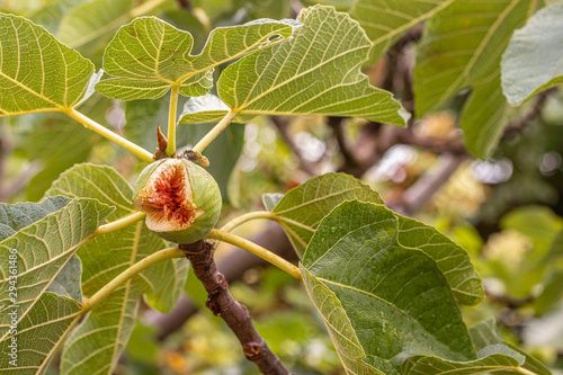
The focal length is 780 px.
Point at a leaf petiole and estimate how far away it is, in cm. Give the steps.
Position in the image: (130, 275)
Edges: (80, 312), (177, 248)
Span in pixels = √((177 - 80)² + (312 - 248)²) = 116 px
Actual span ≈ 6.1 cm
Distance from the camera = focal length · actual span / span in pixels = 780 · 6.1 / 116 = 41.0 cm
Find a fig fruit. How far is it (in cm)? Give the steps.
Position in the image: (178, 199)
Edges: (144, 169), (211, 230)
Span in pixels = √((211 - 144)² + (230 - 169)²) = 91 px
Actual span ≈ 4.3 cm
Distance from the camera = focal length · actual span / span in pixels = 780 · 4.3 / 91 = 36.9 cm
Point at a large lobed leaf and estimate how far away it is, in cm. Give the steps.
Position in the image: (307, 76)
Edges: (184, 118), (389, 94)
Span in pixels = √((389 - 184)² + (118 - 94)²) = 206 px
Actual span ≈ 11.4 cm
Distance from the camera = focal length · actual span / span in pixels = 780 · 11.4 / 206 = 43.2 cm
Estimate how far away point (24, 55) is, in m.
0.390
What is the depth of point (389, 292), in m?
0.411
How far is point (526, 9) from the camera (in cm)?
60.3
